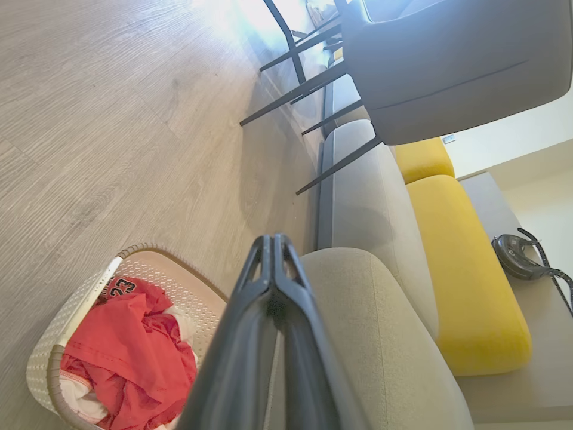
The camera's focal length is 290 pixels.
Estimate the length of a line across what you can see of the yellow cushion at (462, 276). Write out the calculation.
Actual size: about 119.2 cm
Edges: (429, 177), (494, 373)
Apparent size = sqrt((494 - 429)^2 + (373 - 177)^2) = 206 px
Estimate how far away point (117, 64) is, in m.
0.689
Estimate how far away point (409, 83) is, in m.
0.874
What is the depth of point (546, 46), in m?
0.697
